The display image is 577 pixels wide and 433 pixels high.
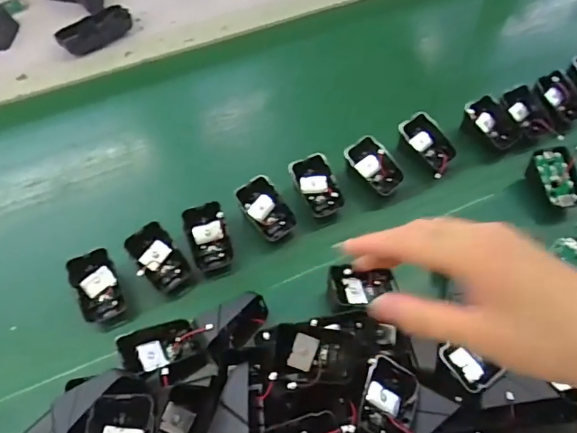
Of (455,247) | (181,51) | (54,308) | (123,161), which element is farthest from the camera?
(181,51)

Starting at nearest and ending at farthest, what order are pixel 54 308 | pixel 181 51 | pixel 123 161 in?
1. pixel 54 308
2. pixel 123 161
3. pixel 181 51

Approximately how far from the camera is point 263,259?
20.42 inches

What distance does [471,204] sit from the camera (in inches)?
21.40

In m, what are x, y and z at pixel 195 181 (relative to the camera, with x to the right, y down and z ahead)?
(-0.121, -0.046, 0.611)

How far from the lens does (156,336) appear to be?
434 millimetres

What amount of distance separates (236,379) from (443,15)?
0.736 m

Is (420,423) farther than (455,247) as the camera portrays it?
Yes

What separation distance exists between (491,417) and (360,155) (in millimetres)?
299

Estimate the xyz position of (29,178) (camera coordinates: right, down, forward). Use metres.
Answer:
(-0.313, -0.045, 0.570)

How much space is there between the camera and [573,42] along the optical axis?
2.389 feet

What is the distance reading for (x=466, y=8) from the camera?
0.818 metres

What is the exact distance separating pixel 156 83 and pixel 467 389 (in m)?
0.542

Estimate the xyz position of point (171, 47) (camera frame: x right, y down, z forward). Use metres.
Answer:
(-0.176, -0.252, 0.706)

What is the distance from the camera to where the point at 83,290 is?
46.5 cm

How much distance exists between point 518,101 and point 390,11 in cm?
35.4

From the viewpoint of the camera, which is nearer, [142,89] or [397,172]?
[397,172]

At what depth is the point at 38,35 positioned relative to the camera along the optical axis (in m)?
0.726

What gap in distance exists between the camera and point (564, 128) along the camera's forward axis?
0.577 metres

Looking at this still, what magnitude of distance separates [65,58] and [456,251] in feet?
2.156

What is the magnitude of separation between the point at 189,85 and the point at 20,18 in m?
0.326

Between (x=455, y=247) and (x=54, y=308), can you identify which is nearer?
(x=455, y=247)

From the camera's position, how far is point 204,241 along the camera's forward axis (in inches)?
19.70
